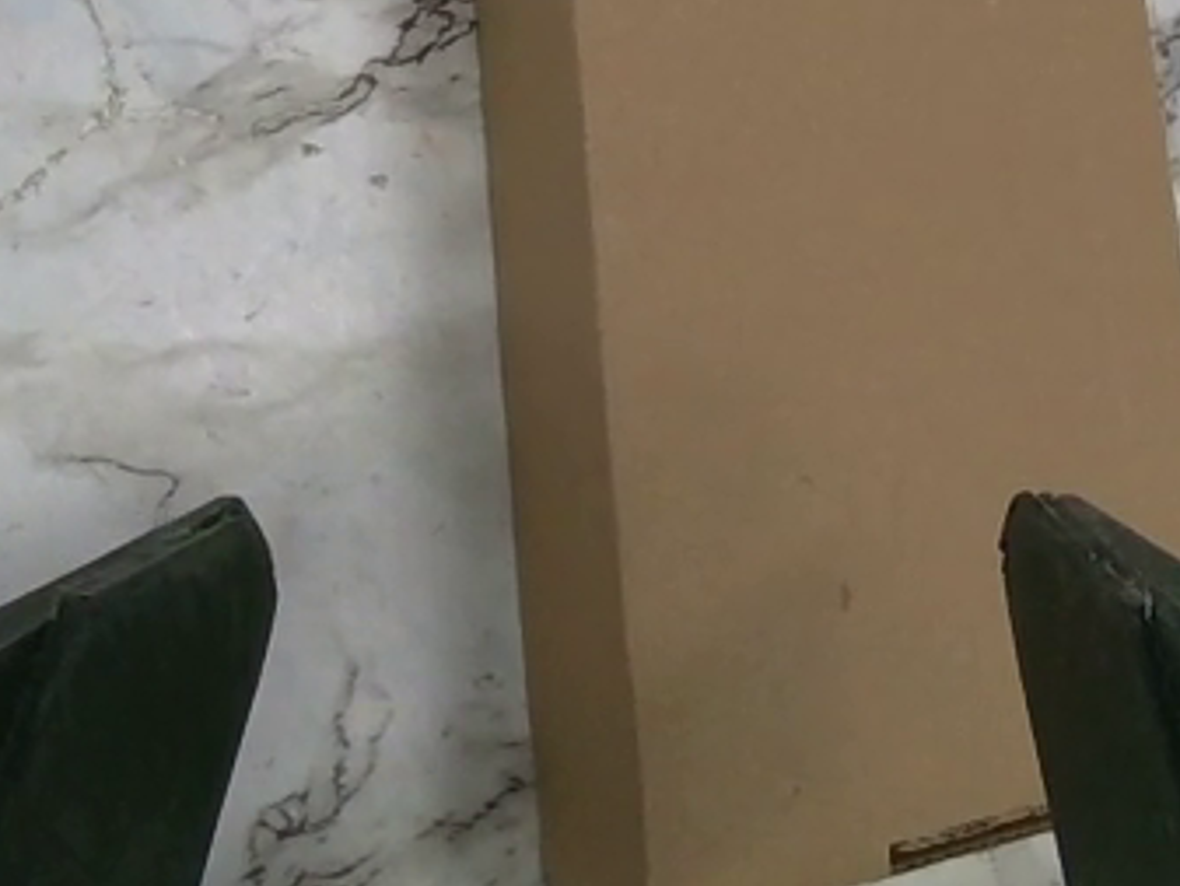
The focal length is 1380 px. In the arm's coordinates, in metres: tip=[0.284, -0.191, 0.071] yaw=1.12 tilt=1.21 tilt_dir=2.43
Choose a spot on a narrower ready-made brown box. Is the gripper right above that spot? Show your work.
Narrower ready-made brown box: at (842, 285)
Spot straight below the gripper: (416, 574)
Error right in the picture ≈ 0.052 m
Error up in the picture ≈ 0.043 m
Picture right, in the arm's axes = (cos(yaw), sin(yaw)) = (cos(1.12), sin(1.12)) = (0.436, 0.900)
Picture up, in the arm's axes = (-sin(yaw), cos(yaw)) = (-0.900, 0.436)
Move = error right × picture right + error up × picture up = 0.052 × (0.436, 0.900) + 0.043 × (-0.900, 0.436) = (-0.016, 0.066) m
Target = tip + move = (0.284, -0.191) + (-0.016, 0.066) = (0.268, -0.125) m
Length of the move = √((-0.016)² + 0.066²) = 0.068 m
Lined up (within 0.02 m)? 0.068 ≥ 0.02, so no
